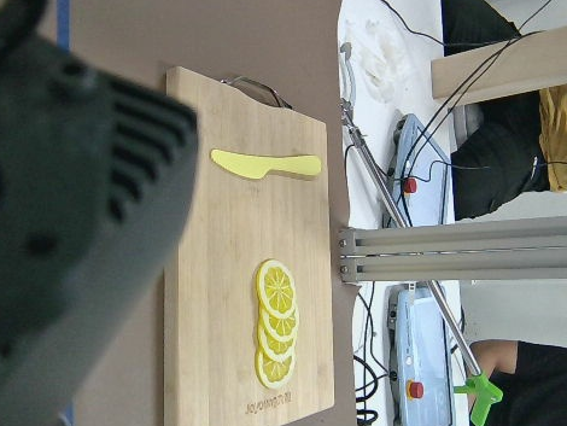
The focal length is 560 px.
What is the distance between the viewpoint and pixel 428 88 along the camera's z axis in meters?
1.270

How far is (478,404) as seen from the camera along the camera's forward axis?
115.9 cm

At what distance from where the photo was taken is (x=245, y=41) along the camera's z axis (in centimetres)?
58.7

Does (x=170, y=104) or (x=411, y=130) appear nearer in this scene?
(x=170, y=104)

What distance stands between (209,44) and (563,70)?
888mm

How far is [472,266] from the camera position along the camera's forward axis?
594 mm

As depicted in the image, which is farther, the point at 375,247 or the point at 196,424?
the point at 375,247

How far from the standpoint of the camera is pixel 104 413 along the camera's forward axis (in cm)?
41.1

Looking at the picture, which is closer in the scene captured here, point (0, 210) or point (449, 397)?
point (0, 210)

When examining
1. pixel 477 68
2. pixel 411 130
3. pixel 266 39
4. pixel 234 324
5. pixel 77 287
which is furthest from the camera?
pixel 477 68

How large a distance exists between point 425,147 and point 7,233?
1119 mm

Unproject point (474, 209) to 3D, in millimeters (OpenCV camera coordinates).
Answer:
(488, -9, 1427)

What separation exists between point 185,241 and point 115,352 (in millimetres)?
105

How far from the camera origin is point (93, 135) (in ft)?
0.250

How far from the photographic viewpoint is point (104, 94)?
81 millimetres

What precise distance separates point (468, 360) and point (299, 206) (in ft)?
2.218

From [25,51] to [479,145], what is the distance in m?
1.531

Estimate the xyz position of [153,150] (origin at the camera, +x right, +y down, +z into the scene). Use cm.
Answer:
(-1.9, -0.9, 8.3)

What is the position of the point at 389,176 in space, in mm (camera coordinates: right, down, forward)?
(198, -68, 1050)

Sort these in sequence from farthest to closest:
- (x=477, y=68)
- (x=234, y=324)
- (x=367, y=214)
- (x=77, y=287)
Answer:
(x=477, y=68), (x=367, y=214), (x=234, y=324), (x=77, y=287)

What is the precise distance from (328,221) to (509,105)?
112.9 cm

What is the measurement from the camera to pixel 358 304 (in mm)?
932

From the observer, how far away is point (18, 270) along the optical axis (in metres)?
0.064
